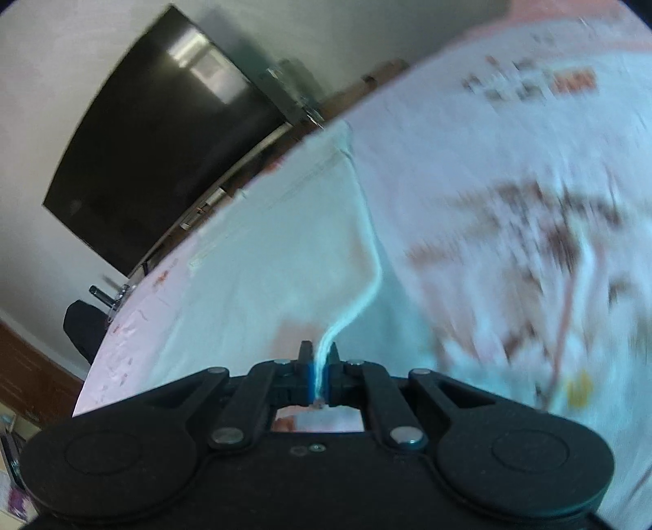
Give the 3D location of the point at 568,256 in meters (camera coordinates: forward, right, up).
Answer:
(0.152, 0.163, 0.015)

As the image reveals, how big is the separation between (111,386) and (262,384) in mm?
656

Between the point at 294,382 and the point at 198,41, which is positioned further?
the point at 198,41

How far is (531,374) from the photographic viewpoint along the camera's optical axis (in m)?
0.13

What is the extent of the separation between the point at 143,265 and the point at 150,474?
1.62 metres

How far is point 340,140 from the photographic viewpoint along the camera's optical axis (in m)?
0.49

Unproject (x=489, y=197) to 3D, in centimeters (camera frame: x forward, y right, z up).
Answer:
(22.6, 14.4, 7.0)

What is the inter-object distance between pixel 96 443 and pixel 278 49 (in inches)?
52.70

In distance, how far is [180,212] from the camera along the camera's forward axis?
3.899 feet

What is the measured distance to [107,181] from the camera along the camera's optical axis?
3.408ft

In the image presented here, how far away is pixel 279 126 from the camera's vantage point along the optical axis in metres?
0.98

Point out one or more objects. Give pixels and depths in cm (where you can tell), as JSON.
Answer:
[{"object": "bedsheet", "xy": [530, 212], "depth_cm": 19.0}, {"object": "garment", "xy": [261, 253]}, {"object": "dark TV screen", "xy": [163, 155], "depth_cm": 100.7}]

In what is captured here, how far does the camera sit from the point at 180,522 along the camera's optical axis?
3.2cm

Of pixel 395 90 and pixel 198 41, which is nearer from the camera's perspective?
pixel 395 90

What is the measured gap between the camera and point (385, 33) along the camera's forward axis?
3.007ft

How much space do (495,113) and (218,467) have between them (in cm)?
40.8

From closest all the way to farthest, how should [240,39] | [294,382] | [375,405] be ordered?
[375,405]
[294,382]
[240,39]

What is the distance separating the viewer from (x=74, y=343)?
1999 millimetres
